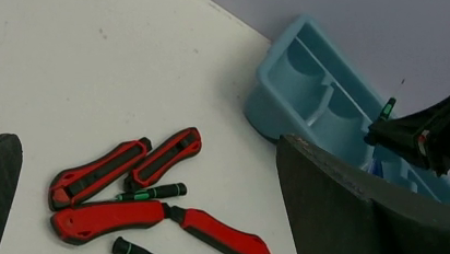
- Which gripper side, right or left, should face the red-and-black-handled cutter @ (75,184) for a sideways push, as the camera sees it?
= left
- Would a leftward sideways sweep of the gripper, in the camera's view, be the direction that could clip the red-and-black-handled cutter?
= yes
